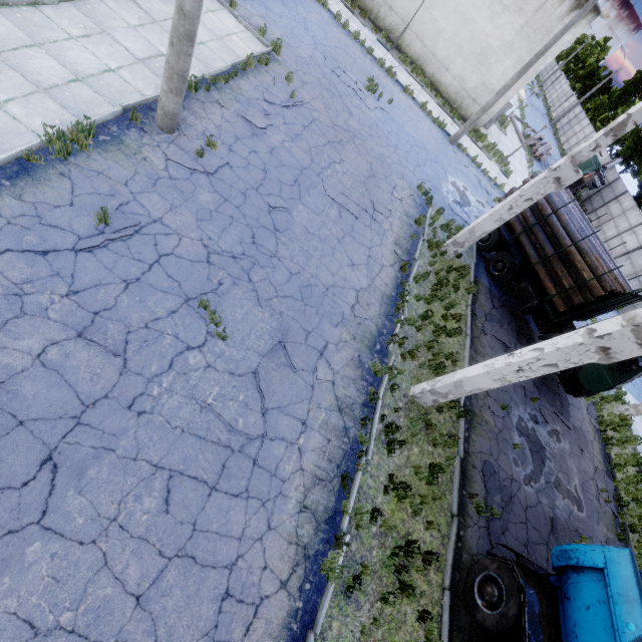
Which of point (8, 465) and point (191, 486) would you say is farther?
point (191, 486)

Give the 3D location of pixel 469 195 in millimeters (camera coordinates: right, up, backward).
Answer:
(8331, 7041, -17953)

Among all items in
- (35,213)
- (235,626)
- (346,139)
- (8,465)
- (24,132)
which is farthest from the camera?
(346,139)

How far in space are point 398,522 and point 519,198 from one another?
10.6 m

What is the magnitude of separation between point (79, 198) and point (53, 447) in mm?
4579

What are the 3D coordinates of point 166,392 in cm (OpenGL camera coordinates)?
(-274, -127, -567)

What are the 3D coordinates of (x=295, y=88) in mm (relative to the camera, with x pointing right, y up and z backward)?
(-931, 8450, -11680)

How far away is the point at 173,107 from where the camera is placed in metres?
7.56

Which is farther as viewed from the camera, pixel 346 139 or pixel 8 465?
pixel 346 139

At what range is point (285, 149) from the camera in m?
10.5

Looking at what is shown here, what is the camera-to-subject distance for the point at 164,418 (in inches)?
216

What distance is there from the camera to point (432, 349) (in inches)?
406

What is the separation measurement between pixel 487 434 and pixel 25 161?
13.2 metres

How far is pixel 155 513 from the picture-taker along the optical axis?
491 centimetres

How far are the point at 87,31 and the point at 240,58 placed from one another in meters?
4.59

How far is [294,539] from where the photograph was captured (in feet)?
19.0

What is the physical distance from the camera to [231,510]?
17.9ft

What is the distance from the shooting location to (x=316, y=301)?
333 inches

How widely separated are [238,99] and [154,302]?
7780 millimetres

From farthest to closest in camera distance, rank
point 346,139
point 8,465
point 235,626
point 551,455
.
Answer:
1. point 346,139
2. point 551,455
3. point 235,626
4. point 8,465

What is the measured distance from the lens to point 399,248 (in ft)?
38.5

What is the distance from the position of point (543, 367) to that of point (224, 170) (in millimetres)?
8952

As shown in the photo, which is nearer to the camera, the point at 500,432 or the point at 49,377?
the point at 49,377
